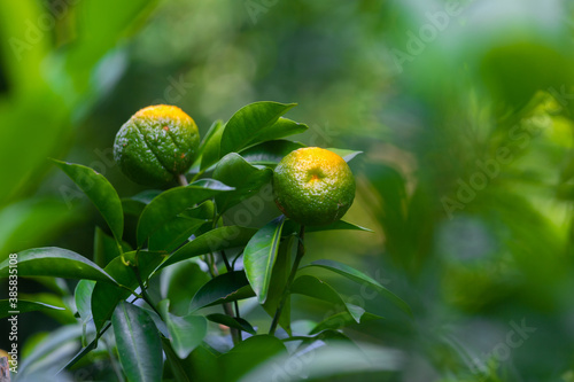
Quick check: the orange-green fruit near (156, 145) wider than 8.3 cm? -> no
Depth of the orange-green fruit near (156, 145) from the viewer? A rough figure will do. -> 50 cm
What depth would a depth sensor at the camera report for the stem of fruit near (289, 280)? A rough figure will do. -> 48 cm
